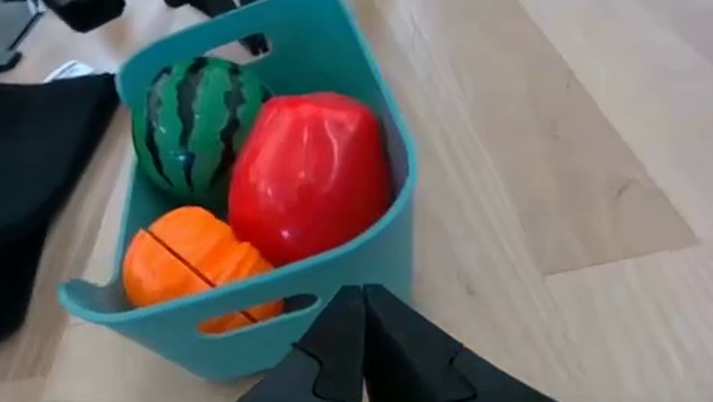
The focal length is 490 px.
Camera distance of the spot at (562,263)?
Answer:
161 mm
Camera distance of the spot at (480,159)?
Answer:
201 mm
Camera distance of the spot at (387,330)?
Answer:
80 mm
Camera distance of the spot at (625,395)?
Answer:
131 mm
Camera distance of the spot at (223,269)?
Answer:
132 mm
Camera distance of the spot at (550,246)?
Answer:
166 mm
